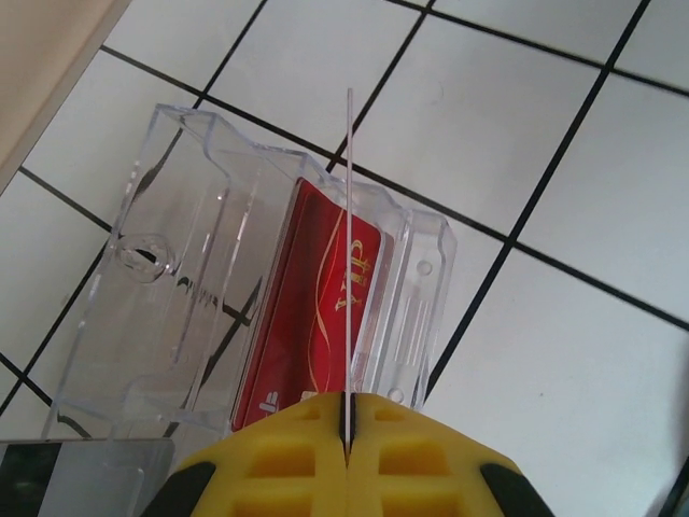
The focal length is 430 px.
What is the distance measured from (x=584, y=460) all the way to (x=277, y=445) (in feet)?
0.525

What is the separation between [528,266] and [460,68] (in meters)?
0.112

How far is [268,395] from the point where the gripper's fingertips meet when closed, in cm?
5.7

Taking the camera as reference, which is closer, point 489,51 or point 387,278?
point 387,278

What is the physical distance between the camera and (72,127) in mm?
282

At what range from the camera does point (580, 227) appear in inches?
7.63

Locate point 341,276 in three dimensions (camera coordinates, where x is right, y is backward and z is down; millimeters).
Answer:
(0, -165, 6)

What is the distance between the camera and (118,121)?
0.896 ft

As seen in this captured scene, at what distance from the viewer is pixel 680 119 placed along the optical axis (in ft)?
0.636

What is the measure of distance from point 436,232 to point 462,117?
6.2 cm

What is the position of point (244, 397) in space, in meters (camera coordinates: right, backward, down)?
(-0.031, -0.137, 0.044)

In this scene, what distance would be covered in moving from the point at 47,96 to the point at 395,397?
1.010 feet

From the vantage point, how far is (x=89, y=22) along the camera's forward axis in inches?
11.85

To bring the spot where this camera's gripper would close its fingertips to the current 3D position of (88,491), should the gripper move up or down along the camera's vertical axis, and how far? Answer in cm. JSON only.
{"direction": "down", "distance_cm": 3.7}

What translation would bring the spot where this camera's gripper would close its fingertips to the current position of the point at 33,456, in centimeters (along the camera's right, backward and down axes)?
(-8.7, -2.4, 2.0)

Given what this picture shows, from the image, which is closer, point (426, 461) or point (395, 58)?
point (426, 461)

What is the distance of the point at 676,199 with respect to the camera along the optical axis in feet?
0.613

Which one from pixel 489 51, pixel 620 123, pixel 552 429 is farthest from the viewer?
pixel 489 51

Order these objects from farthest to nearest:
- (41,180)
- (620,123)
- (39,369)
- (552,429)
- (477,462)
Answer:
1. (41,180)
2. (39,369)
3. (620,123)
4. (552,429)
5. (477,462)

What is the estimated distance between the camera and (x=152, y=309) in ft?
0.777

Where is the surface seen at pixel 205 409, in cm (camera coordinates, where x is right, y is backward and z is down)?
(-7.0, -21.7, 7.6)

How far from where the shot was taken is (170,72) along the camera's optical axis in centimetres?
27.2

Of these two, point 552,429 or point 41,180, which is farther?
point 41,180

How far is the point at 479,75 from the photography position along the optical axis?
22.2cm

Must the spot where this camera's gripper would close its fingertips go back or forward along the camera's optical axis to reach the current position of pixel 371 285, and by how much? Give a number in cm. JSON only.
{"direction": "forward", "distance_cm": 8.6}

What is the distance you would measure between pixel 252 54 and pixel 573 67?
7.09 inches

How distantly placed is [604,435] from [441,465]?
147mm
